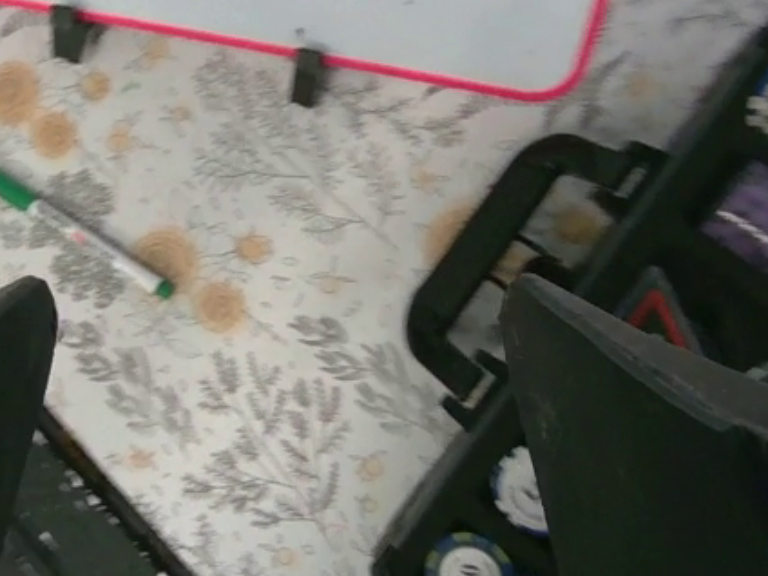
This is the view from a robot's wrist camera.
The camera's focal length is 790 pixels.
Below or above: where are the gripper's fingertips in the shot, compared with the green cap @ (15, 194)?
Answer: below
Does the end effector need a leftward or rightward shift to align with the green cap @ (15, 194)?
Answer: left
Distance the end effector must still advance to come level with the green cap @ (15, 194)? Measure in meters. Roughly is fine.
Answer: about 0.22 m
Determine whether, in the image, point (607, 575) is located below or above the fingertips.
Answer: below
